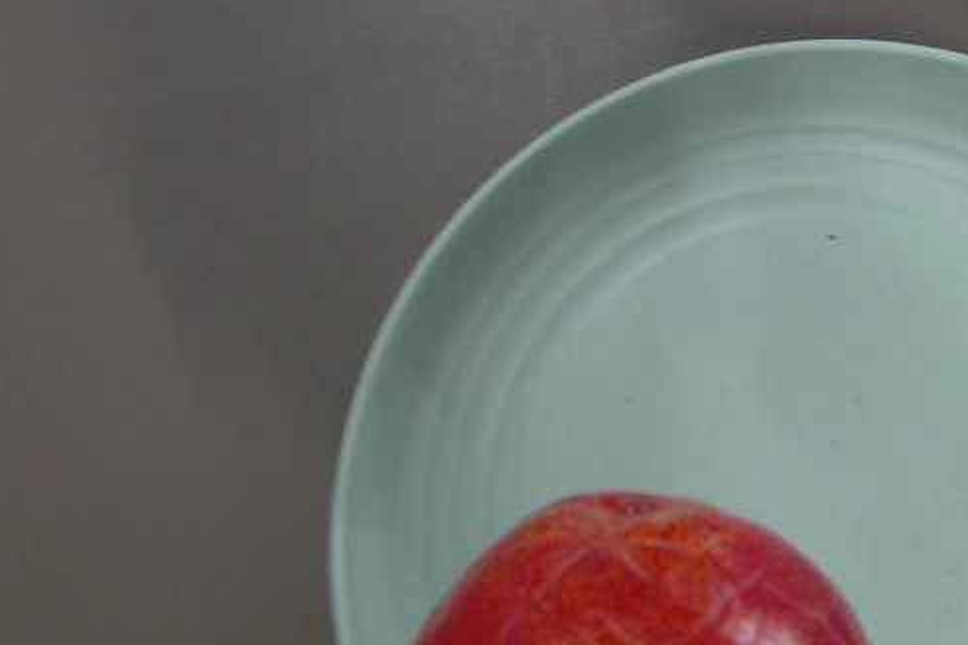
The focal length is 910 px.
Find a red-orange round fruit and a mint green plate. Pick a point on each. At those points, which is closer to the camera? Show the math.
Red-orange round fruit: at (622, 600), depth: about 15.6 cm
Mint green plate: at (848, 292), depth: about 23.7 cm
Comparison: 15.6 < 23.7
Closer: red-orange round fruit
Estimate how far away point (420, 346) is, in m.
0.23
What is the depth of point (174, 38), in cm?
27.3
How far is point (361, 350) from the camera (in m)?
0.25
